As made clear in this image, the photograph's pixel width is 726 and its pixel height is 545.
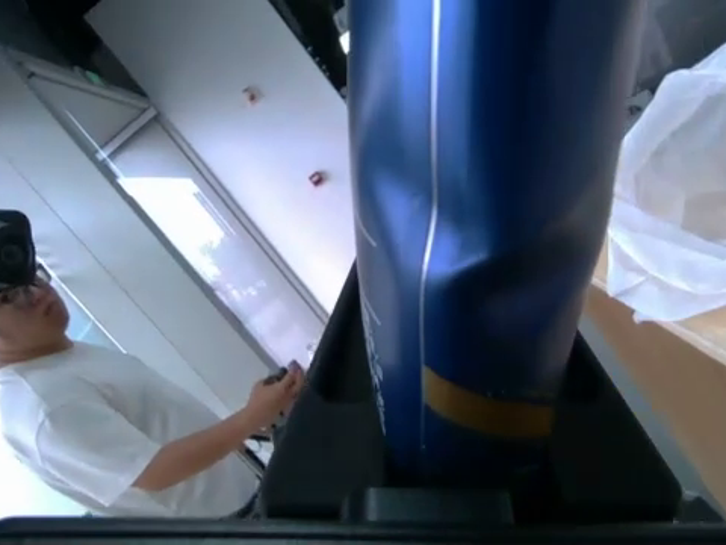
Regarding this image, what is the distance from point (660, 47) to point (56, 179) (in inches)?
92.92

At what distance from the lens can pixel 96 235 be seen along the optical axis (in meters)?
2.316

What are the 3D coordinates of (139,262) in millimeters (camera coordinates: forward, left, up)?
(2346, 1019, 45)

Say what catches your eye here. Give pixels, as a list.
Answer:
- tube [483,227]

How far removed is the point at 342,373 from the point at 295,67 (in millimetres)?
3033

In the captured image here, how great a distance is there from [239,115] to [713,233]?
111.24 inches

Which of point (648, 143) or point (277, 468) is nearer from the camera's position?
point (277, 468)

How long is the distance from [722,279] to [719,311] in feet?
0.103

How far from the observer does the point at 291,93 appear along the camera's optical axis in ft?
9.446

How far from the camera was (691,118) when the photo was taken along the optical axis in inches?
20.06

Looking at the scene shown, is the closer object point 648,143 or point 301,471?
point 301,471

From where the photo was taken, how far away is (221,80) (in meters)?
2.908

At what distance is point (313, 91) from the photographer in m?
2.857

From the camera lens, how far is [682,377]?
0.970m

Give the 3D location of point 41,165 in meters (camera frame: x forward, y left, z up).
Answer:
(2.253, 1.393, 0.465)

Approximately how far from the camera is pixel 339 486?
67 mm

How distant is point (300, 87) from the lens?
2.869 metres
